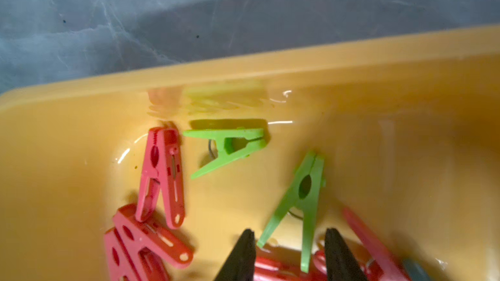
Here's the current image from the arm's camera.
To slide the green clothespin at (303, 198) toward the red clothespin at (161, 173), which way should I push it, left or right, from the camera's view? Answer: left
To centre the red clothespin at (161, 173) in a zoomed-in view, which direction should the view window pan, left or right? Answer: left
